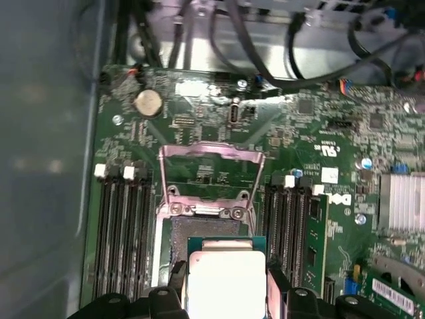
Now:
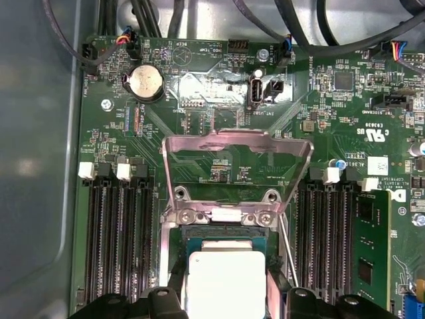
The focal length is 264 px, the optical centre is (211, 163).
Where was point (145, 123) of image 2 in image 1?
[146, 135]
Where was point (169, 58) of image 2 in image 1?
[167, 84]
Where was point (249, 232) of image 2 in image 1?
[225, 223]
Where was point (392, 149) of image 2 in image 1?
[341, 163]
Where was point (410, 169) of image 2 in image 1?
[355, 178]
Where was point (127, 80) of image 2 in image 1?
[134, 101]
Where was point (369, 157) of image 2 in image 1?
[323, 168]
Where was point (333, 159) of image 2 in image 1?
[293, 168]
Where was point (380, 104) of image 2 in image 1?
[334, 126]
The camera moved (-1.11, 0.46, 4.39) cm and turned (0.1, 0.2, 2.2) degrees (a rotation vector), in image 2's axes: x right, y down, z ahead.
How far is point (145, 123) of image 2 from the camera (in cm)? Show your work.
In image 1: (146, 135)
Lens distortion: small
Without the rotation = (146, 135) rotated by (-0.1, -0.2, -2.2) degrees = (144, 138)
Shift in y = 138 - 123 = 15 px
Pixels from centre = 138 - 163 = -25 px
Depth = (focal length * move down - pixels from centre * move ahead) / shift = (264 * 0.46 - (-25) * 4.39) / 15 = (121.44 - (-109.75)) / 15 = 231.19 / 15 = 15.4 cm
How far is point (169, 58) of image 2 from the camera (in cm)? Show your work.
In image 1: (167, 84)
Lens distortion: small
Without the rotation = (167, 84) rotated by (-0.1, -0.2, -2.2) degrees = (163, 86)
Shift in y = 86 - 58 = 28 px
Pixels from centre = 86 - 163 = -77 px
Depth = (focal length * move down - pixels from centre * move ahead) / shift = (264 * 0.46 - (-77) * 4.39) / 28 = (121.44 - (-338.03)) / 28 = 459.47 / 28 = 16.4 cm
